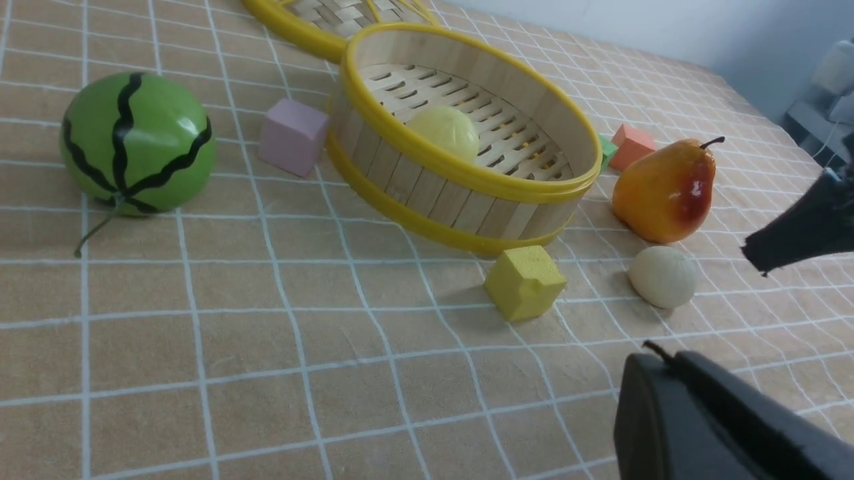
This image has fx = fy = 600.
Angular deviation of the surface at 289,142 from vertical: 3 degrees
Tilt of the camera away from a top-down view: 52 degrees
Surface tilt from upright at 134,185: 10 degrees
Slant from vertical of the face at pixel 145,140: 41 degrees
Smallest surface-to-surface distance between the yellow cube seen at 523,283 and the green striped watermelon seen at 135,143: 18.4 cm
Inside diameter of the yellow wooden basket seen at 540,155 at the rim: 21.1 cm
